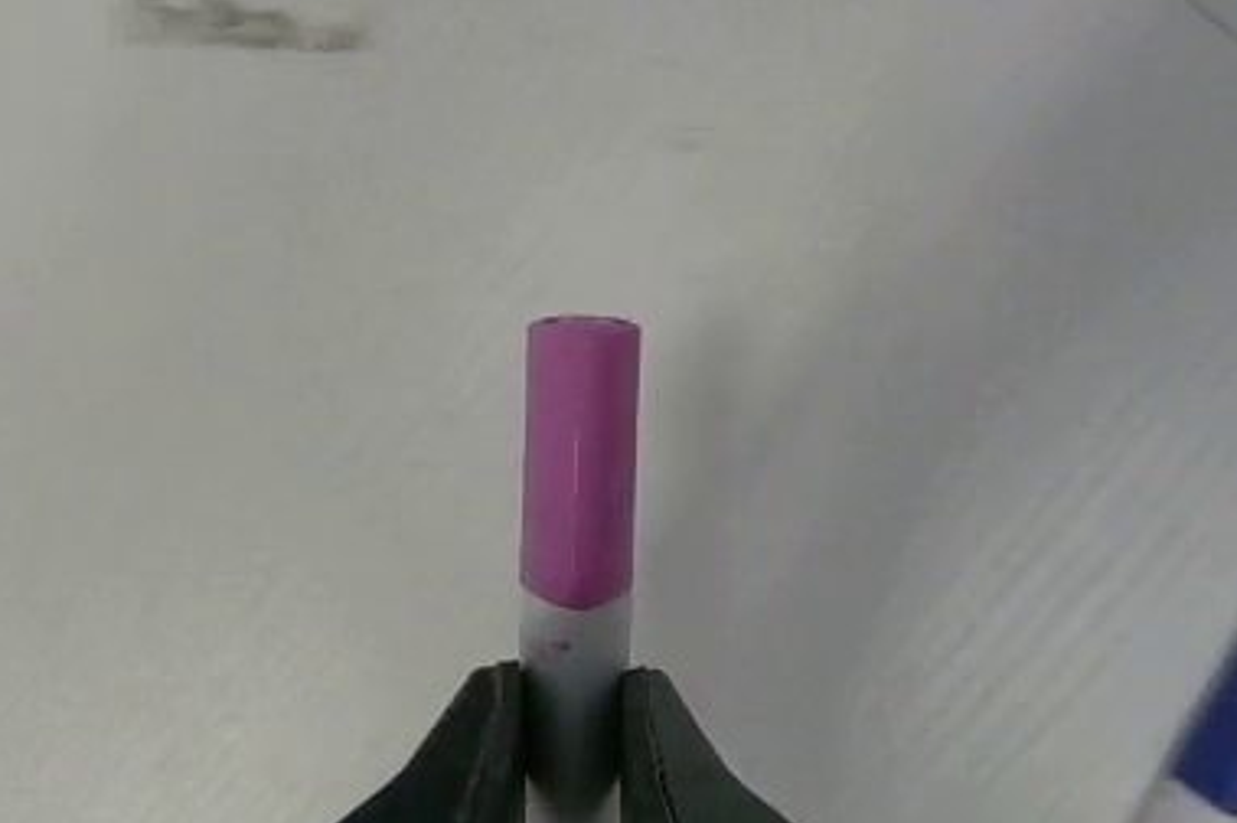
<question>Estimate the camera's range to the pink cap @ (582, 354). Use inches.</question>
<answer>5.3 in</answer>
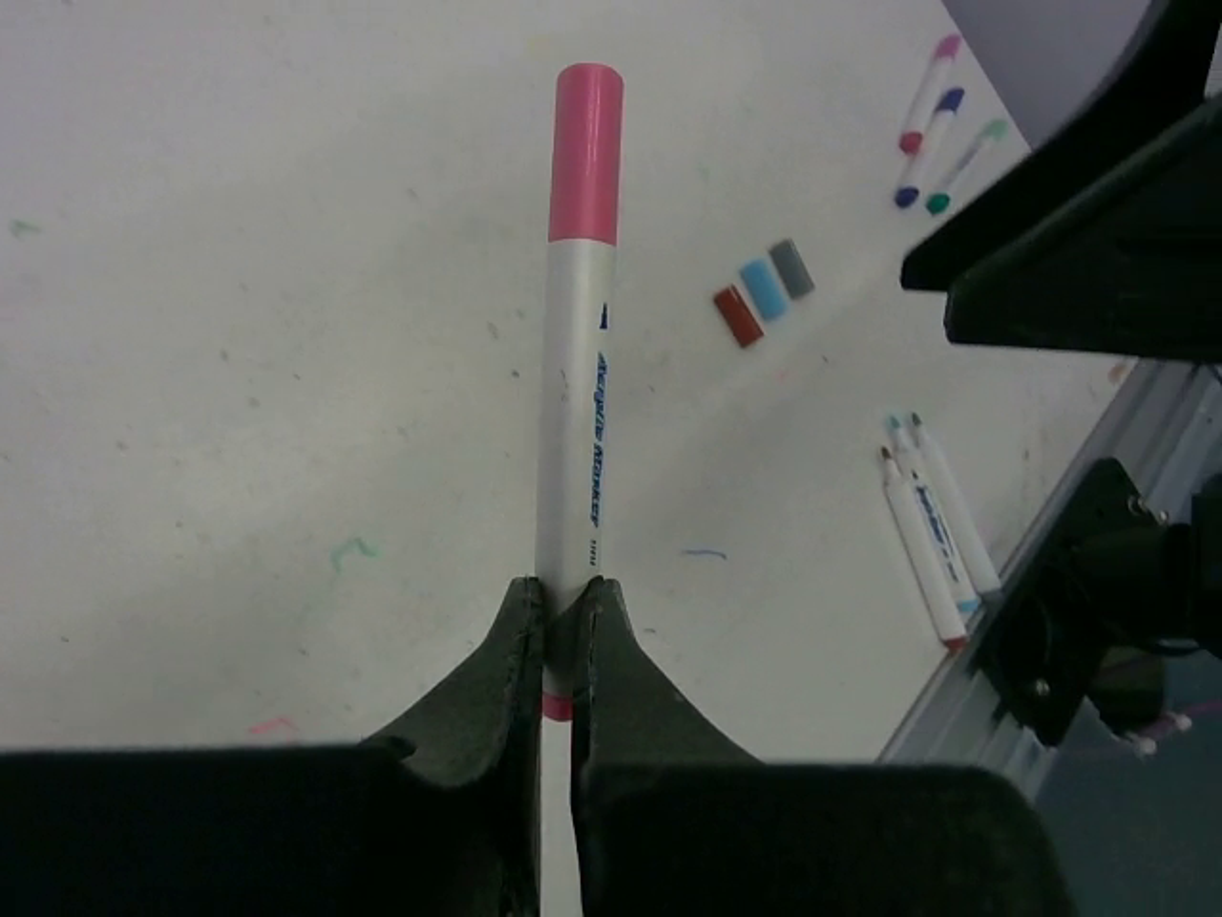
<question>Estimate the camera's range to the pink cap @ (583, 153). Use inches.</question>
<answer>5.0 in</answer>
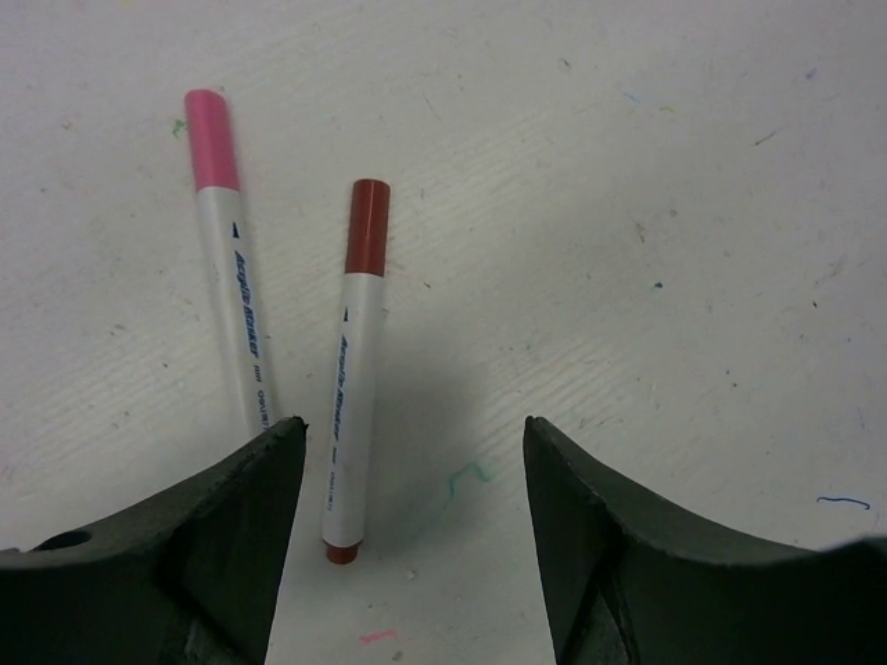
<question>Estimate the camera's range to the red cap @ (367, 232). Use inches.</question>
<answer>6.7 in</answer>
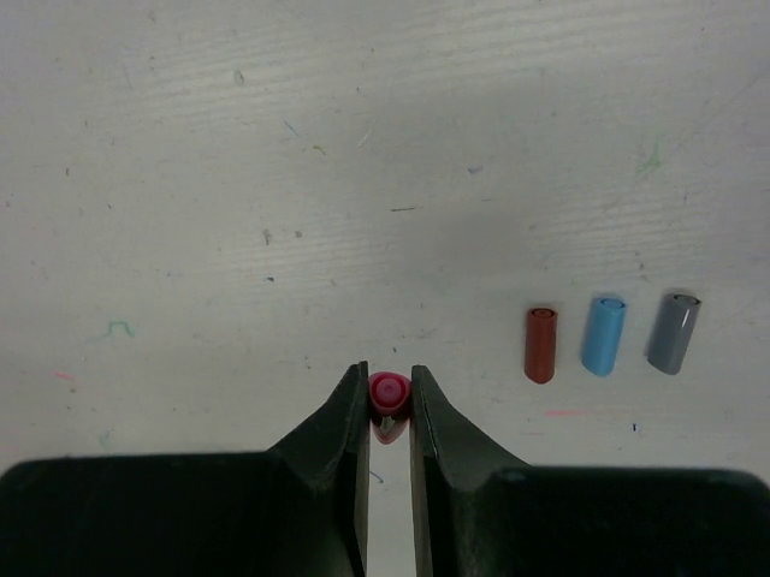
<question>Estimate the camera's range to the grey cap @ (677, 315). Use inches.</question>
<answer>7.1 in</answer>
